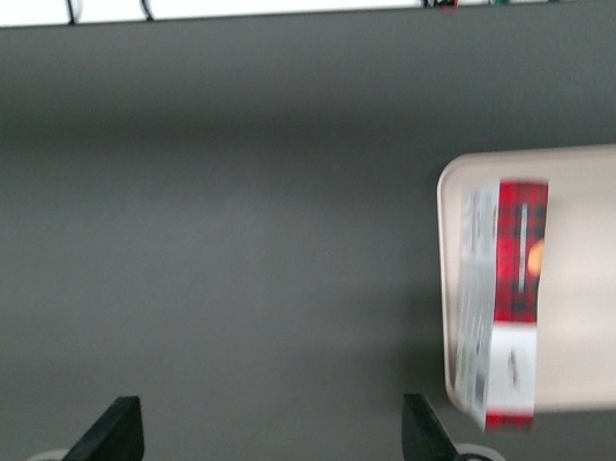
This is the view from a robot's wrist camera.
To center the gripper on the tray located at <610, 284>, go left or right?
right

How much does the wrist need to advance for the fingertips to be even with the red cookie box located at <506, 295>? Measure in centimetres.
20.4 cm

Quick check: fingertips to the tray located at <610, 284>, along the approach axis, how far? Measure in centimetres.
29.3 cm

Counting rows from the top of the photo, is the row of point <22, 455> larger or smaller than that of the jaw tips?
larger

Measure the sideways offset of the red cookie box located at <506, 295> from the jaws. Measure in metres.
right by 0.182 m

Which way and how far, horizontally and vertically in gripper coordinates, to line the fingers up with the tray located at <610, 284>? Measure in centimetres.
right by 33.2 cm / down by 2.7 cm

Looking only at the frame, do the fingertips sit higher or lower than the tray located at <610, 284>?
lower

